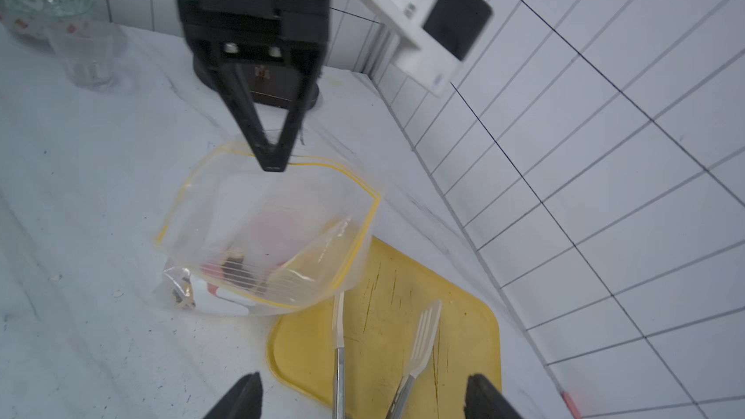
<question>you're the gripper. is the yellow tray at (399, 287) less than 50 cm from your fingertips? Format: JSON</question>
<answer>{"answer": true}</answer>
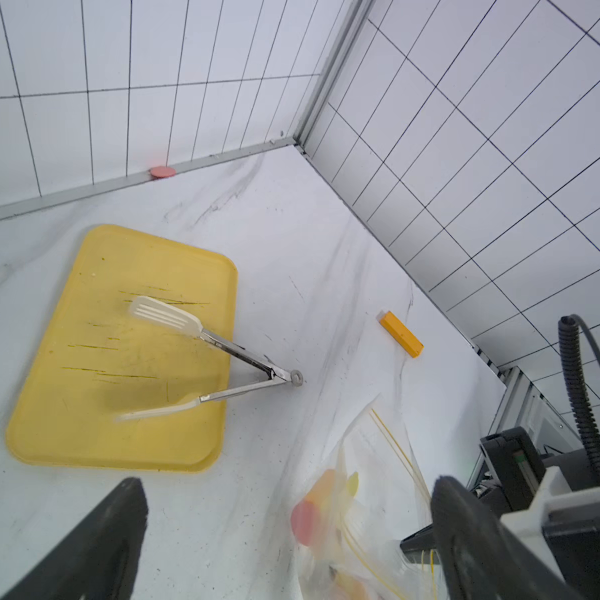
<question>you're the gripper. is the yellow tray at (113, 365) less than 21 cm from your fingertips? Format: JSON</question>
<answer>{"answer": false}</answer>
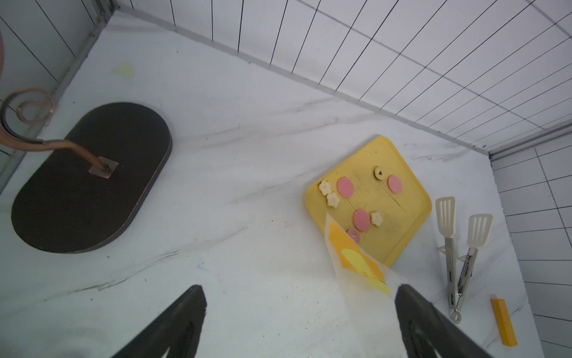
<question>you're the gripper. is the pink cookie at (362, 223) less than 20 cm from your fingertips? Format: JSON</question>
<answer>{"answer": false}</answer>
